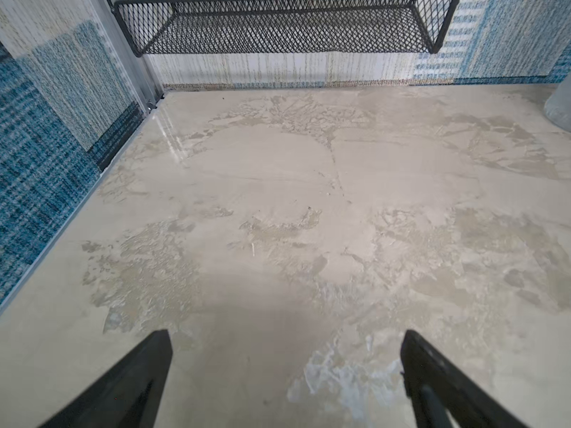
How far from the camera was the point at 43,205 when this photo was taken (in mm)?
273

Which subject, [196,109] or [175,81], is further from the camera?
[175,81]

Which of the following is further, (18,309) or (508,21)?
(508,21)

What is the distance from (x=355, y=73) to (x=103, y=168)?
408mm

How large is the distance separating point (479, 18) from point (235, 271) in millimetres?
440

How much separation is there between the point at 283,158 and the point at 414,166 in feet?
0.455

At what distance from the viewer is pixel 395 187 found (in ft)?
0.770

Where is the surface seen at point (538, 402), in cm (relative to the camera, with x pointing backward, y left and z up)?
(-13.7, -14.0, -9.7)

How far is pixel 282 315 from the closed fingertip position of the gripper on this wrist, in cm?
7.8

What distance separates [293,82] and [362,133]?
16.1 centimetres

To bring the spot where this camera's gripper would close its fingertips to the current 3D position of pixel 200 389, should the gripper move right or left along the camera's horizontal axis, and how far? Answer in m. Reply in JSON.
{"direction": "left", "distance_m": 0.050}

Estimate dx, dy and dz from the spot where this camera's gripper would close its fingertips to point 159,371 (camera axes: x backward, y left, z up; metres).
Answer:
(0.009, 0.043, -0.004)

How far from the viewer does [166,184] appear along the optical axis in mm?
257

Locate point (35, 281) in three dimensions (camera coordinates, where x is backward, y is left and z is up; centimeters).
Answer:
(-19.7, 20.6, -5.2)

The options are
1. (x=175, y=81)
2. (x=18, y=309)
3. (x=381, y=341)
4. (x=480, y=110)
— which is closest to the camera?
(x=381, y=341)

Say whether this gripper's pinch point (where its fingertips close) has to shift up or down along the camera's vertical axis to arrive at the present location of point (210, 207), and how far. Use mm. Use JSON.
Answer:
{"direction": "up", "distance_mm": 54}

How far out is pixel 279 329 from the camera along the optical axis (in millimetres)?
166

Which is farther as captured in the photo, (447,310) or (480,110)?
(480,110)

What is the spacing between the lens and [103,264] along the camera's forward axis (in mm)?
203

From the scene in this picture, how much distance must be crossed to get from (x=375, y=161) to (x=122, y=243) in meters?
0.259

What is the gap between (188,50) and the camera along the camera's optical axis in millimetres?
312

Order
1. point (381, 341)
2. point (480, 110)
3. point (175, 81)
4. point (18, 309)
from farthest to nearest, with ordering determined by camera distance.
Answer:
point (175, 81) > point (480, 110) > point (18, 309) > point (381, 341)

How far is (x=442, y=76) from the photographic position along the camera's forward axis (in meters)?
0.373

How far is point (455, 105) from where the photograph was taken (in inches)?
12.30

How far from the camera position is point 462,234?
0.657 feet

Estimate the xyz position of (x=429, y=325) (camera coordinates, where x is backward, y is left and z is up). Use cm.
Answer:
(-16.2, -9.5, -6.9)

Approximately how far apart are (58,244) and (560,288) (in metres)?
0.402
